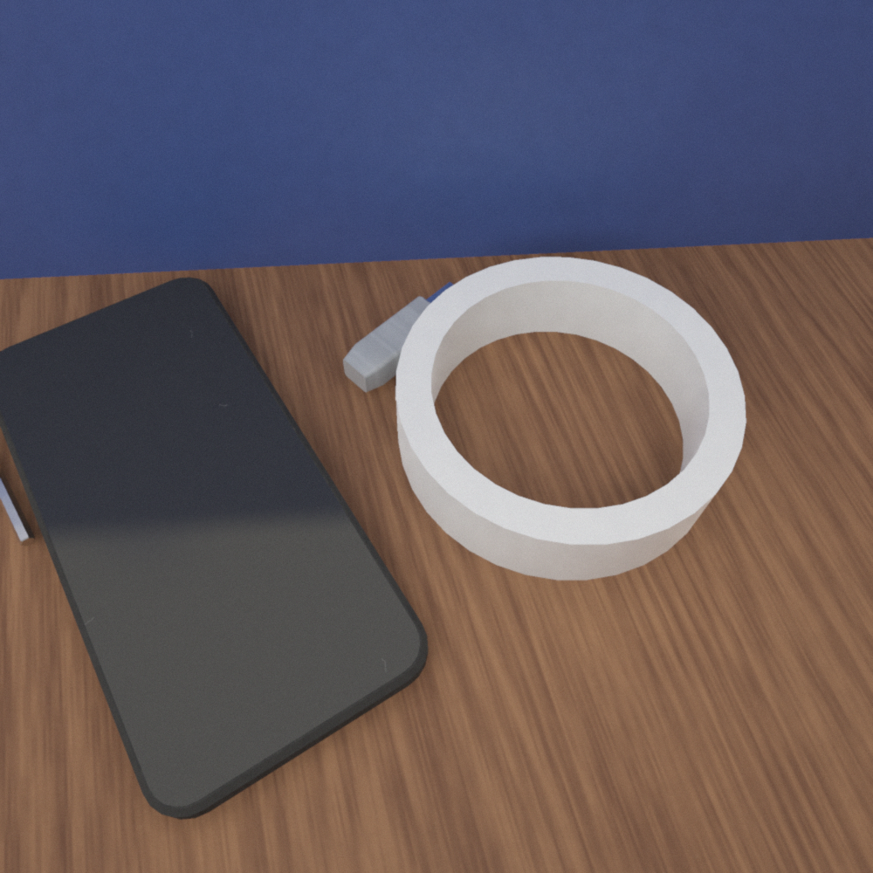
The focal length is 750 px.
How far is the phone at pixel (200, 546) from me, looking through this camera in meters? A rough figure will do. 0.20 meters
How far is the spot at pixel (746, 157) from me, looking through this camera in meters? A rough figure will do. 0.24 meters
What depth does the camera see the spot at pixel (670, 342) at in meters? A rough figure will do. 0.22 meters
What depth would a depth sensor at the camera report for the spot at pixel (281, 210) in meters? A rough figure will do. 0.24 meters
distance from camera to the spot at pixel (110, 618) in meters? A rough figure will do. 0.19 meters
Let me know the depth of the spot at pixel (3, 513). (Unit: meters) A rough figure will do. 0.21 meters
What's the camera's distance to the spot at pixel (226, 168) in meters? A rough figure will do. 0.22 meters
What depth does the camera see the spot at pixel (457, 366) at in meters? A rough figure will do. 0.24 meters
